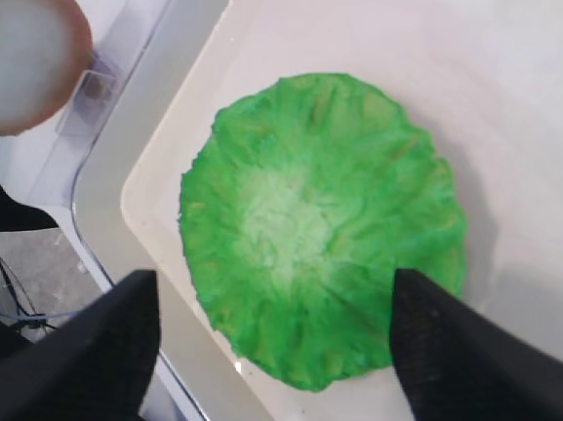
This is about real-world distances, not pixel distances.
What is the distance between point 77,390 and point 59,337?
1.3cm

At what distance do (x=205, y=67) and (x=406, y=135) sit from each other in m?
0.134

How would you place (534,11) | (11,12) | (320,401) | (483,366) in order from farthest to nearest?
(11,12)
(320,401)
(534,11)
(483,366)

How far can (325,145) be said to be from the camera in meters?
0.149

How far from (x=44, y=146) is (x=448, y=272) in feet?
0.910

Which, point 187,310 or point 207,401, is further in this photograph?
point 187,310

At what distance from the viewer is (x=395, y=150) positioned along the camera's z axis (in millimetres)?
144

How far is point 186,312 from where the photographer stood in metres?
0.250

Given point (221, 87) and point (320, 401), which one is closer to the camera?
point (320, 401)

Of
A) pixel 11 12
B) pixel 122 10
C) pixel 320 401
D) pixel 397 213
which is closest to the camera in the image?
pixel 397 213

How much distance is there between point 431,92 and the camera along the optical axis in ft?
0.597

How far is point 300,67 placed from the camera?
0.698 ft

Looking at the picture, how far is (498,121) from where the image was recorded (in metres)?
0.171

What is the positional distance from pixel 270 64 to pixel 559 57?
11.6cm

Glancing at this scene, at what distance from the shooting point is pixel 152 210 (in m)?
0.263

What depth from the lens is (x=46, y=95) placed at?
0.270 m

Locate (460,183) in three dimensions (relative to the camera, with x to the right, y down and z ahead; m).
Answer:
(0.066, -0.010, 0.178)

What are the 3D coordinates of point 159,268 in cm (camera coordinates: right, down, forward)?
(-6.7, 3.2, 26.1)

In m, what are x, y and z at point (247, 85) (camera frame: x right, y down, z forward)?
(-0.016, -0.060, 0.228)

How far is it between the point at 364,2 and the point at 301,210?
100 mm

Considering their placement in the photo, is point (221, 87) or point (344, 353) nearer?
point (344, 353)

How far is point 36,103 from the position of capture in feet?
0.882

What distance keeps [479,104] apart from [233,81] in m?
0.115
